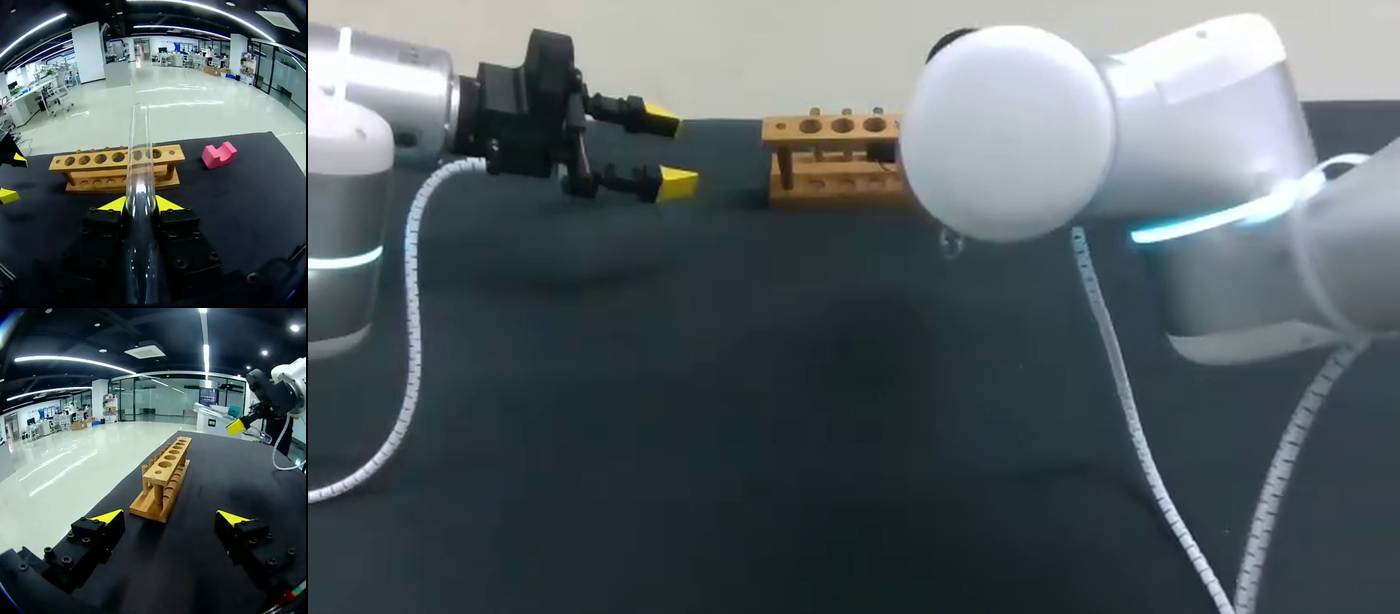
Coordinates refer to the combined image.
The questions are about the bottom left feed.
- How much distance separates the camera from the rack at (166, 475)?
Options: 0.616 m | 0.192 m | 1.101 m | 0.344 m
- 0.192 m
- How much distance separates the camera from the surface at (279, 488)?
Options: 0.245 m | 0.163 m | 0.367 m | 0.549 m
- 0.245 m
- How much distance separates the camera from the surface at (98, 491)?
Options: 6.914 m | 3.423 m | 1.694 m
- 1.694 m
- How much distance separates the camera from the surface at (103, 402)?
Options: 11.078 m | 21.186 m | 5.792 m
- 5.792 m
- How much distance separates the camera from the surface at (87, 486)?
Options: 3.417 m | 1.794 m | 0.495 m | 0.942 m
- 1.794 m
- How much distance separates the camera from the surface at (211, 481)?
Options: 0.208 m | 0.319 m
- 0.319 m
